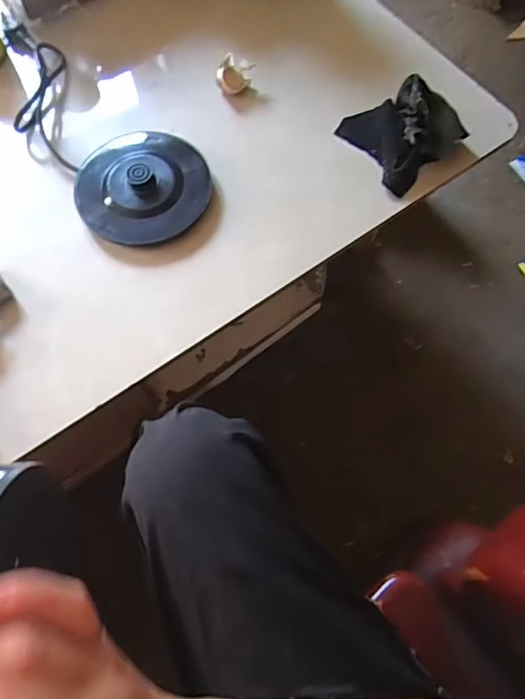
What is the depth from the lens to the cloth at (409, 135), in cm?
56.5
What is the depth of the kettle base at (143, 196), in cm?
55.8
